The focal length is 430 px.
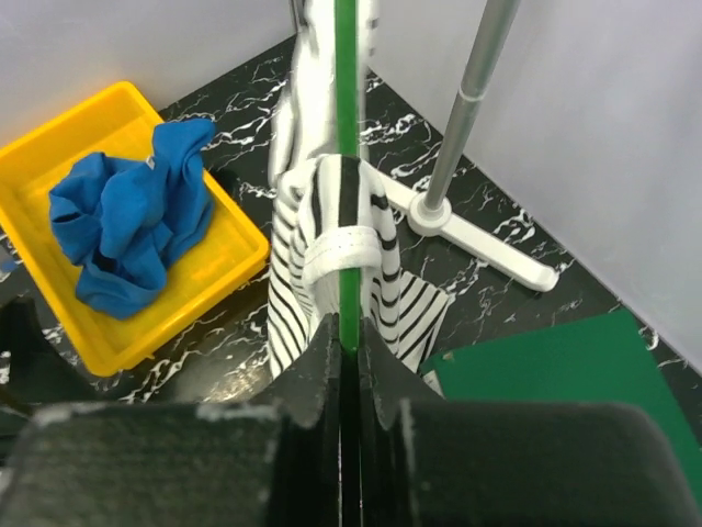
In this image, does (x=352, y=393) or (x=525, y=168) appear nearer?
(x=352, y=393)

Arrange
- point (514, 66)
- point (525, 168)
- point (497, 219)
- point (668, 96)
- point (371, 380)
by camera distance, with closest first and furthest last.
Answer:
point (371, 380) → point (668, 96) → point (514, 66) → point (525, 168) → point (497, 219)

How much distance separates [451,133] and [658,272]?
0.302 metres

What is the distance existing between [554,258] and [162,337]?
520 mm

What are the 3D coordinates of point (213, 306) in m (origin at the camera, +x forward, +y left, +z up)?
(0.565, 0.187, -0.051)

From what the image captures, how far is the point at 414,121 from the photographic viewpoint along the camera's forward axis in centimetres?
67.5

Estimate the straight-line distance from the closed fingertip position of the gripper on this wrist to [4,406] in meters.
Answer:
0.321

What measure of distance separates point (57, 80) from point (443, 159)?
1.760ft

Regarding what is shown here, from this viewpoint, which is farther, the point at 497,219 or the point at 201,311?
the point at 497,219

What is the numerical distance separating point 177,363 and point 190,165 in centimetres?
25.9

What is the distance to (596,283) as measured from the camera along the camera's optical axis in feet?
1.882

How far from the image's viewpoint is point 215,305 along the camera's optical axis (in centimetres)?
56.5

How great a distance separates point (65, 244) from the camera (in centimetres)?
50.4

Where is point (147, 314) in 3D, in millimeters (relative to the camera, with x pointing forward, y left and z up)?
(559, 272, -61)

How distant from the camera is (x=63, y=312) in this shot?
498mm

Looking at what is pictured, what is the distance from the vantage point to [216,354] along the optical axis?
0.541 m

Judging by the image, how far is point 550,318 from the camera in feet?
1.824

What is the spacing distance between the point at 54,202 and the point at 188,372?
0.259 metres

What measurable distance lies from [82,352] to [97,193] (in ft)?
0.684

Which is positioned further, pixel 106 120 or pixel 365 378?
pixel 106 120

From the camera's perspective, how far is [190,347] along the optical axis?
1.788 ft

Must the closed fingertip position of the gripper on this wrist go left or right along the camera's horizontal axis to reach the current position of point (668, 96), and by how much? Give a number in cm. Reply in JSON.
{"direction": "right", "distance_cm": 27.2}

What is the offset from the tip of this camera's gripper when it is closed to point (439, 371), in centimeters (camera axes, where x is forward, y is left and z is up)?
(31.1, -9.2, -9.1)

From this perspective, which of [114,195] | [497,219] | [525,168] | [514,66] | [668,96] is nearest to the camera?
[668,96]

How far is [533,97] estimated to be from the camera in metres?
0.480

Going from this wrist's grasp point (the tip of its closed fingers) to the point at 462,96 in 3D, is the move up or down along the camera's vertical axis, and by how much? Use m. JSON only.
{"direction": "up", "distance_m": 0.167}

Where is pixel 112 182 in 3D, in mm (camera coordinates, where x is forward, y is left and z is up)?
(513, 293, 103)
